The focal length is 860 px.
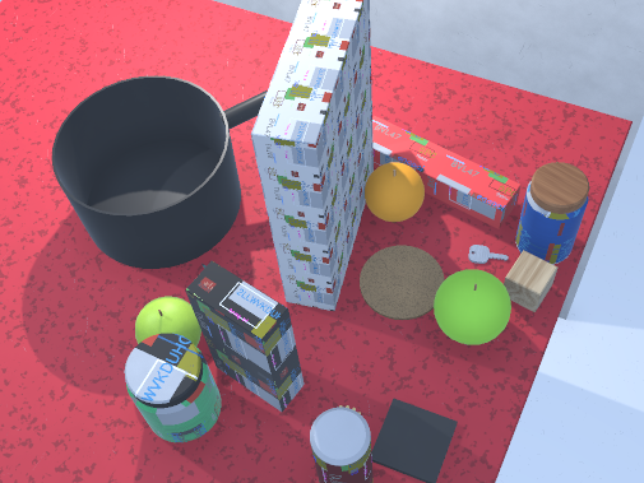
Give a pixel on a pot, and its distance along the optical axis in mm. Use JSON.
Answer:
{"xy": [151, 168], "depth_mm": 1081}

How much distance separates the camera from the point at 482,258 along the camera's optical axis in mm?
979

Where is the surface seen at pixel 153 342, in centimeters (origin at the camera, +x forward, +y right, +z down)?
(83.3, -16.4, 9.8)

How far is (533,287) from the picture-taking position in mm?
913

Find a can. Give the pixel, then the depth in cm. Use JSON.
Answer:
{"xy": [342, 455], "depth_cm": 73.2}

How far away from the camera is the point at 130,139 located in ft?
3.564

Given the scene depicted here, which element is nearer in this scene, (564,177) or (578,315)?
(564,177)

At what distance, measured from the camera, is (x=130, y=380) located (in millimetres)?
813

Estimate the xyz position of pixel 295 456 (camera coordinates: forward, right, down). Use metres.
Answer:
(0.871, -0.027, 0.219)

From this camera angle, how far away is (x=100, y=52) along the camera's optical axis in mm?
1203

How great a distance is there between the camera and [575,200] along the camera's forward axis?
87.8cm

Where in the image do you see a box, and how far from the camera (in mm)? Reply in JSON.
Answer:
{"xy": [446, 173], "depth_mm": 1004}

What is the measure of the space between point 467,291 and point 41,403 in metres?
0.470

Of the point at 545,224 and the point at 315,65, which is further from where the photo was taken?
the point at 545,224

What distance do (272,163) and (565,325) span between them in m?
1.219

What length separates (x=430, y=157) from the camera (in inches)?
40.08

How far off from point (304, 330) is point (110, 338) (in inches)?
8.59

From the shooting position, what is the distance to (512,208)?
100.9cm

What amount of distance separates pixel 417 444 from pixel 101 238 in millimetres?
420

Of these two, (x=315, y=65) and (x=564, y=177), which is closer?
(x=315, y=65)

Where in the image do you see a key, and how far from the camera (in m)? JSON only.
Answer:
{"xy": [483, 254], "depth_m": 0.982}
